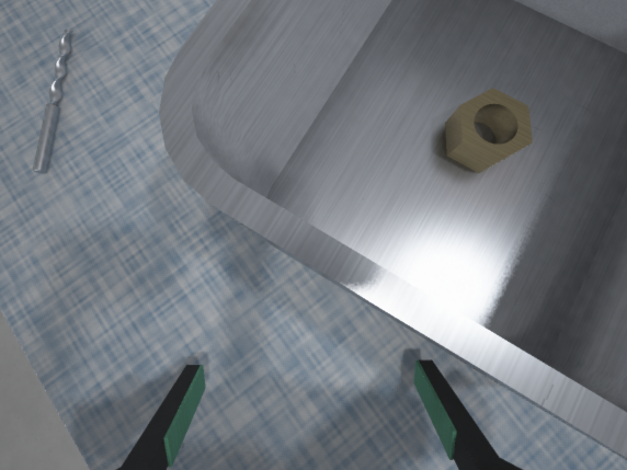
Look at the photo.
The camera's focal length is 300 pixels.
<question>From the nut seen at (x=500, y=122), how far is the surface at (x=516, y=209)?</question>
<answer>Roughly 36 mm</answer>
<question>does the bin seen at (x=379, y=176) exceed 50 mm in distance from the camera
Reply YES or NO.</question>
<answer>YES</answer>
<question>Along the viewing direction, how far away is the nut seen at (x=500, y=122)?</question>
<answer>Roughly 118 mm</answer>
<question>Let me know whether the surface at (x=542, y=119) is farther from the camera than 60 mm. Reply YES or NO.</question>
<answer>YES</answer>
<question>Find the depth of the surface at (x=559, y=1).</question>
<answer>Roughly 125 mm</answer>
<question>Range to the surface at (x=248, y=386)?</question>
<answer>Roughly 115 mm</answer>
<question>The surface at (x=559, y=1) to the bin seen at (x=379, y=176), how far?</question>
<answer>Roughly 109 mm</answer>
